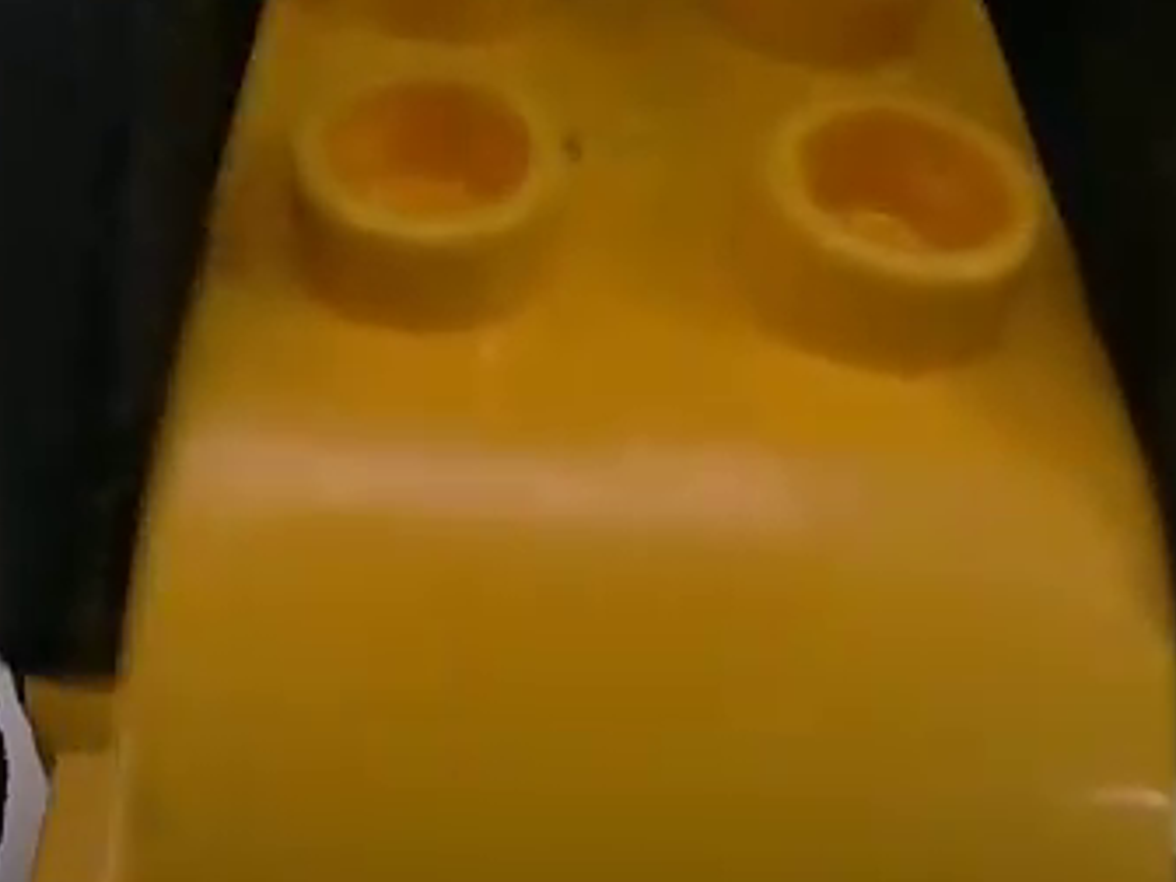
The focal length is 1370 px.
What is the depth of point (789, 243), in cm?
4.5
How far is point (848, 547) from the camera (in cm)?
4.1
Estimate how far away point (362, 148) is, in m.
0.048
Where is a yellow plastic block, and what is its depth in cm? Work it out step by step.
Location: (652, 645)
Endpoints: (162, 455), (1135, 455)
Size in pixels = 1135 - 162 = 973 px
True size ≈ 3.1 cm
Depth = focal length * true size / size in pixels = 1370 * 3.1 / 973 = 4.4 cm
